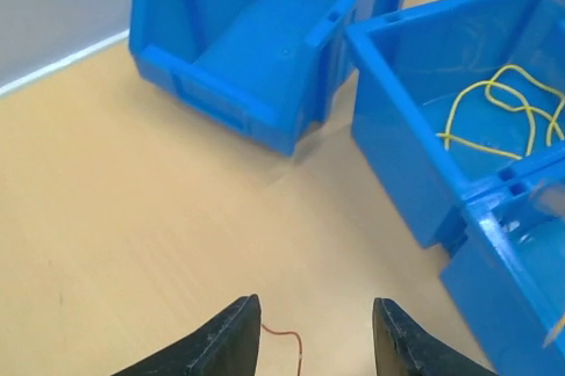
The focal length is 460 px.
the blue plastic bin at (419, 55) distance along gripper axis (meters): 0.266
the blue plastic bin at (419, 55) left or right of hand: right
